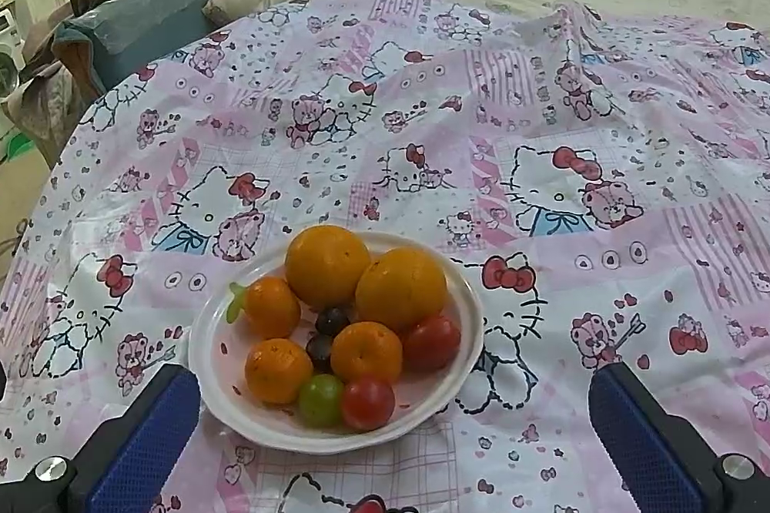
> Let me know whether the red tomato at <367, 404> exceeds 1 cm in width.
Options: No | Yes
Yes
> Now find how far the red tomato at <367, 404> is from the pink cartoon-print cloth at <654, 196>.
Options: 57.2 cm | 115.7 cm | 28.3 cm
28.3 cm
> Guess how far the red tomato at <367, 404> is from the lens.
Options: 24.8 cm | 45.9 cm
24.8 cm
